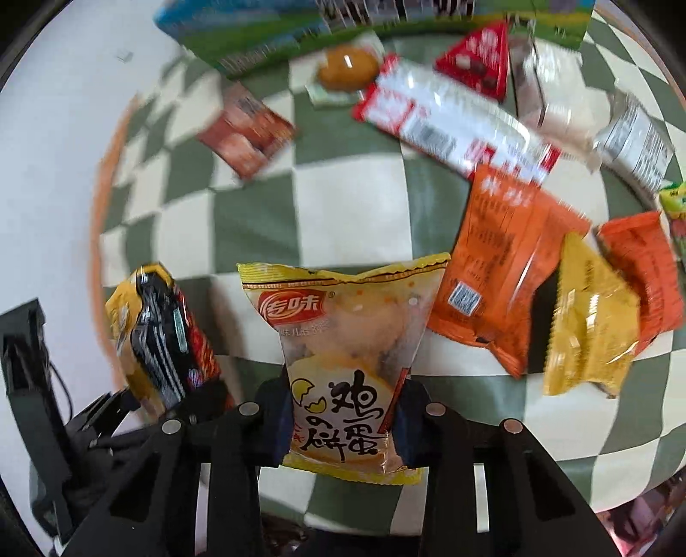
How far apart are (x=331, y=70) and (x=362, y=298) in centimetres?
14.2

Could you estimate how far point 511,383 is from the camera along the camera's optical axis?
11.6 cm

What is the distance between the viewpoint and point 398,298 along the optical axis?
85mm

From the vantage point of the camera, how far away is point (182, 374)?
114 mm

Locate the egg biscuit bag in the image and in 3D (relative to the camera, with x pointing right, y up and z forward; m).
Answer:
[343,343], at (0.001, -0.017, 0.086)

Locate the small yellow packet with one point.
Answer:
[588,321]

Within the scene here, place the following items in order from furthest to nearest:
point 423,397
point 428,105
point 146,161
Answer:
point 146,161 → point 428,105 → point 423,397

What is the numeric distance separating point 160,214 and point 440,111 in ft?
0.727

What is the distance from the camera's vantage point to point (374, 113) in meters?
0.124

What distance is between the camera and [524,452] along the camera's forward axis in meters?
0.048

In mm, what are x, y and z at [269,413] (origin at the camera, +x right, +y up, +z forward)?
(-22, -39, 74)

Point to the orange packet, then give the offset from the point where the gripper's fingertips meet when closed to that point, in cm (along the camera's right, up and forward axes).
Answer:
(502, 266), offset (7.8, 4.8, -1.7)

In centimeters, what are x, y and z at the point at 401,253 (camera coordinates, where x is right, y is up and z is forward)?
(3.1, 1.8, 13.1)

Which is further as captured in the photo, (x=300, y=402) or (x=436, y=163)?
(x=436, y=163)

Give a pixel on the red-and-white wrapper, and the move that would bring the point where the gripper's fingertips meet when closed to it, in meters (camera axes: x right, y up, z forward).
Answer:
[446,129], offset (0.054, 0.121, -0.017)

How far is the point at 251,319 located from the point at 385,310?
0.104 meters

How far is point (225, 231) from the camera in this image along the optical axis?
0.162 meters

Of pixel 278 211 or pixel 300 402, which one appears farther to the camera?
pixel 278 211

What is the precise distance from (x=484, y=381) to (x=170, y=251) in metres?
0.235

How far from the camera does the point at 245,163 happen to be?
0.497ft

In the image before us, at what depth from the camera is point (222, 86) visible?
0.160 meters
